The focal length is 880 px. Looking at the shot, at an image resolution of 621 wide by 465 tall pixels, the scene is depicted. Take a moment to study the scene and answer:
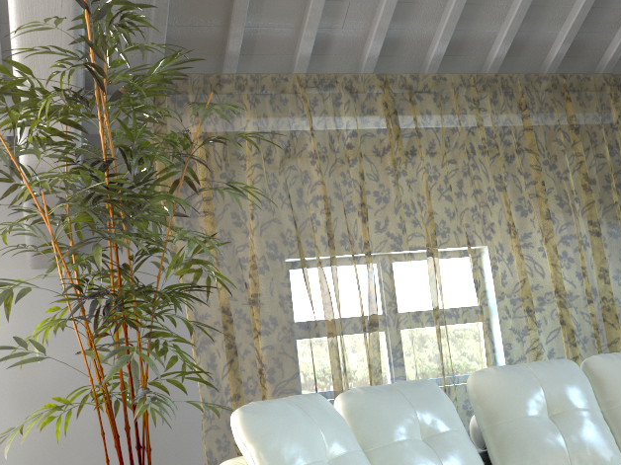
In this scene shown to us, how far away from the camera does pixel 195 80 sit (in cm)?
1102

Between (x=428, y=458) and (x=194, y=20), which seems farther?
(x=194, y=20)

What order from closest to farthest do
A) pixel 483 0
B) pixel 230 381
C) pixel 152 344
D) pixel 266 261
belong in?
pixel 152 344 < pixel 483 0 < pixel 266 261 < pixel 230 381

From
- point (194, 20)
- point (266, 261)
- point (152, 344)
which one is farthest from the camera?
point (266, 261)

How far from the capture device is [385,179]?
10793 mm

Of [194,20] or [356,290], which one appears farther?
[356,290]

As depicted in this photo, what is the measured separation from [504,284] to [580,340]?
107 centimetres

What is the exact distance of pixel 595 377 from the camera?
320 centimetres

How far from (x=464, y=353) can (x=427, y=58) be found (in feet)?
18.0

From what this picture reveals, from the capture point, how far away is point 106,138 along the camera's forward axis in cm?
349

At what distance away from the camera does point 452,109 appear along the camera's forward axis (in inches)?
420

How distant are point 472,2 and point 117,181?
9.51 feet

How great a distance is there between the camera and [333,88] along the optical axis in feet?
35.9

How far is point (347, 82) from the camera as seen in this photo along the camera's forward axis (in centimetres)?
1078

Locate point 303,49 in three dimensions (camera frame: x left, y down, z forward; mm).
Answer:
(43, -1062, 5045)

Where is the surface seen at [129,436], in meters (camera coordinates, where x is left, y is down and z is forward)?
(0.69, 0.78, 3.40)

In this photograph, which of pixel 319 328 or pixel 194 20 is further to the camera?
pixel 319 328

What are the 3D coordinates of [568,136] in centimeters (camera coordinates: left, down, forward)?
(-321, -119, 1082)

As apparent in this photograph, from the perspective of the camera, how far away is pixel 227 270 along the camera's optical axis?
10.9 meters

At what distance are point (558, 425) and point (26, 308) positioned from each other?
3.41 meters

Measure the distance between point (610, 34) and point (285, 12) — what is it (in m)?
2.21

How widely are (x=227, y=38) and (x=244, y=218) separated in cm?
615

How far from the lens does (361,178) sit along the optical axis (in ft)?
48.7
